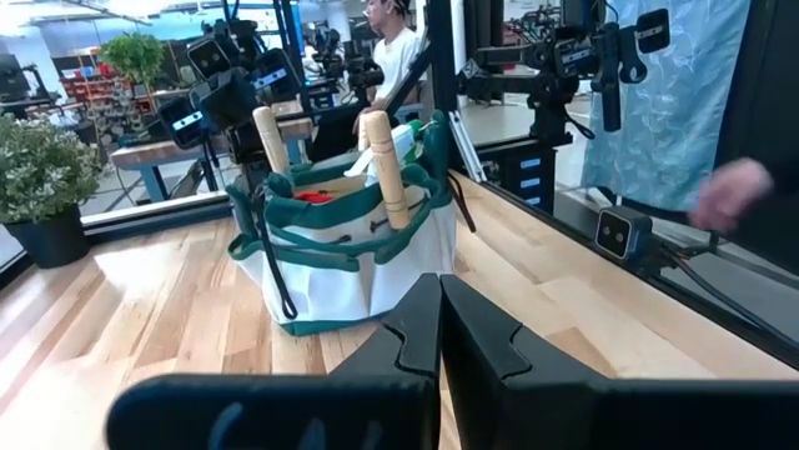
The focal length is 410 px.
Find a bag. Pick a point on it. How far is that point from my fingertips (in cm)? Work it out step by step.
Where the fingertips would meet: pixel (439, 299), depth ≈ 11.0 cm
Bag: pixel (351, 263), depth ≈ 33.1 cm
Forward = object depth - fingertip depth = 33.1 - 11.0 = 22.1 cm
Right of the fingertips ≈ -5.2 cm
Down from the fingertips ≈ 0.9 cm
Total distance = √(forward² + right² + down²) = √(22.1² + (-5.2)² + 0.9²) = 22.7 cm
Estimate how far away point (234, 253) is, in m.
0.37
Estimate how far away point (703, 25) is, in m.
1.96
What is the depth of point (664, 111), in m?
2.37
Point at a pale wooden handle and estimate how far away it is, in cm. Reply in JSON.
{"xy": [378, 129], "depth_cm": 29.8}
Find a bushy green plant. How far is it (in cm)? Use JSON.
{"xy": [51, 168], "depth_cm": 54.1}
